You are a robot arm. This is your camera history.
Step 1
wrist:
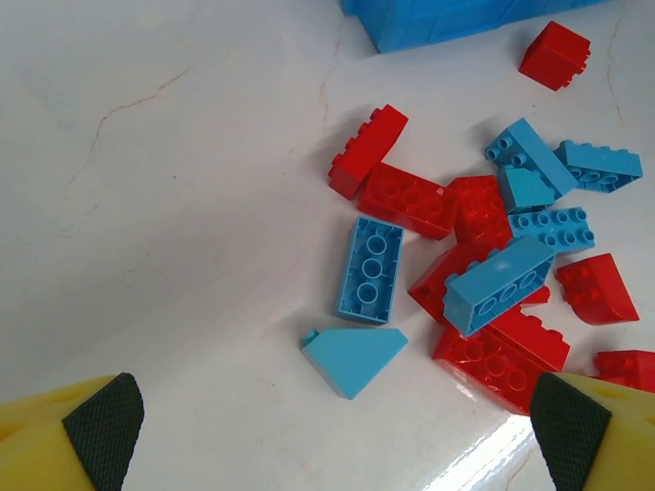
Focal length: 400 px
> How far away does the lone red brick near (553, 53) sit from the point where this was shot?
32.3 cm
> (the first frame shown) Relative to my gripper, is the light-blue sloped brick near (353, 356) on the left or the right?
right
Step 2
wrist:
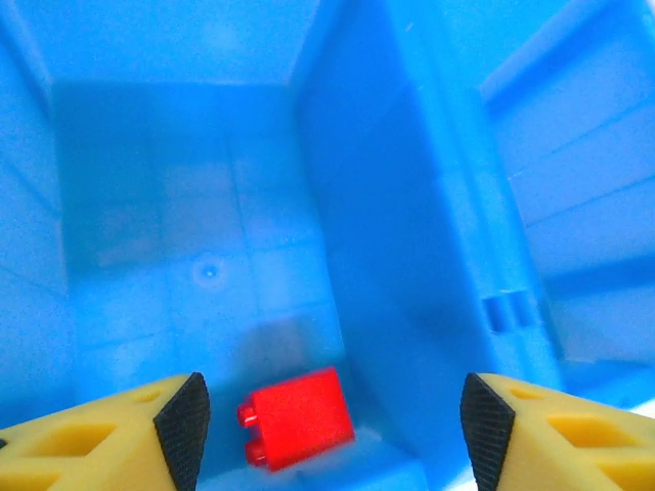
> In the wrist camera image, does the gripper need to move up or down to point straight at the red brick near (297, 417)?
down
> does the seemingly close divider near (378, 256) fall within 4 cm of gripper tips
no
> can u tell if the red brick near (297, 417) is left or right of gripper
left
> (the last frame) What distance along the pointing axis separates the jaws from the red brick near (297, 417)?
5.1 cm
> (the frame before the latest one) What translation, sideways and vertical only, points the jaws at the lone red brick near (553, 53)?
17.9 cm to the right / 7.2 cm up
